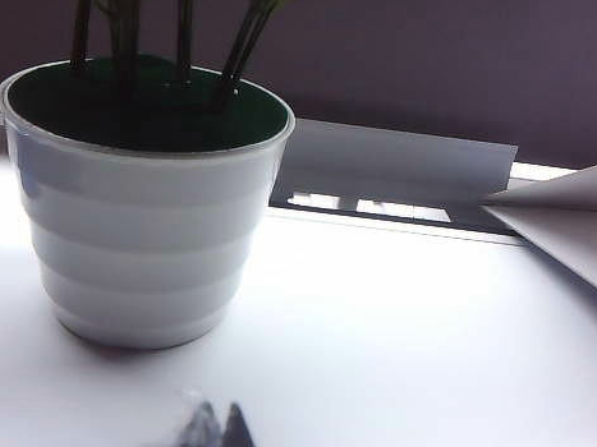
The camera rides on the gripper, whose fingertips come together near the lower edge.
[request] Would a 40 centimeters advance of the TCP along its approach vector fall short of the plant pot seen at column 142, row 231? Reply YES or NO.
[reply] NO
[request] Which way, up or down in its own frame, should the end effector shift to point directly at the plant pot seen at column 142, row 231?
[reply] down
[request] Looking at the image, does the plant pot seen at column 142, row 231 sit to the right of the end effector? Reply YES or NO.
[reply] NO
